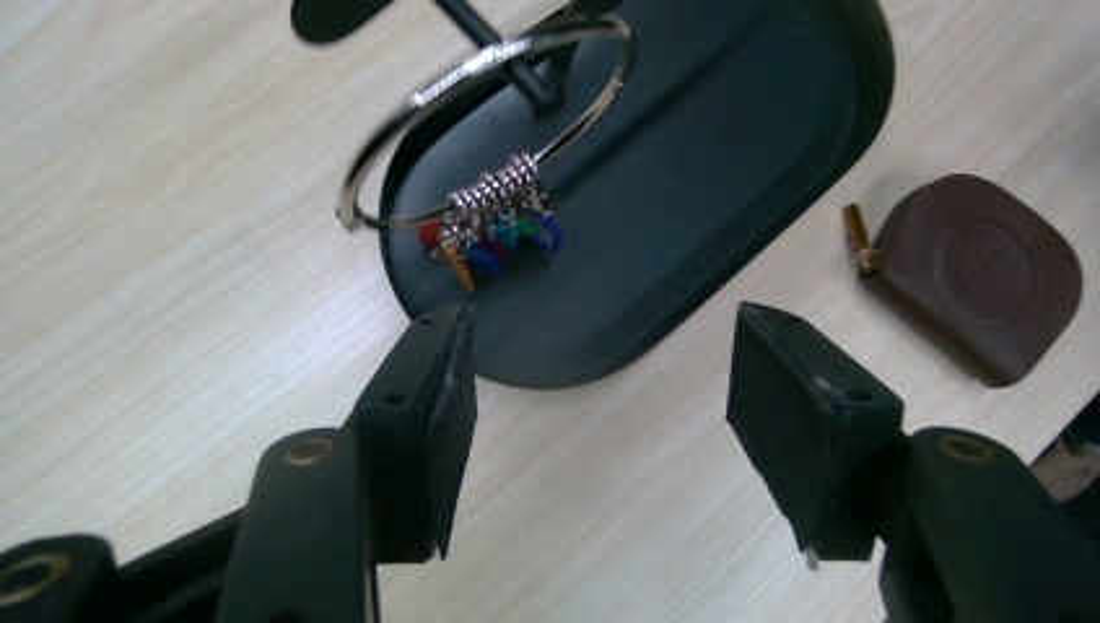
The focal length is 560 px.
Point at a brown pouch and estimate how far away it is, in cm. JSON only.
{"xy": [968, 266], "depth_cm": 29.4}
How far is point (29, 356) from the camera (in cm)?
25.1
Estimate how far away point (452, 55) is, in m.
0.289
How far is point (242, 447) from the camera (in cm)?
26.1
